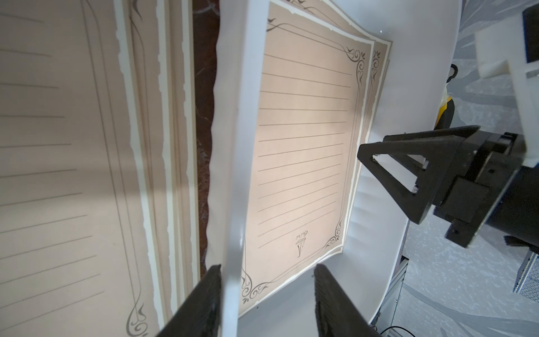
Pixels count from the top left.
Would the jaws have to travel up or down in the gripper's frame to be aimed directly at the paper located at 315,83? up
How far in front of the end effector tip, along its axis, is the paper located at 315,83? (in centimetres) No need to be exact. 13 centimetres
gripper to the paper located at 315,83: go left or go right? right
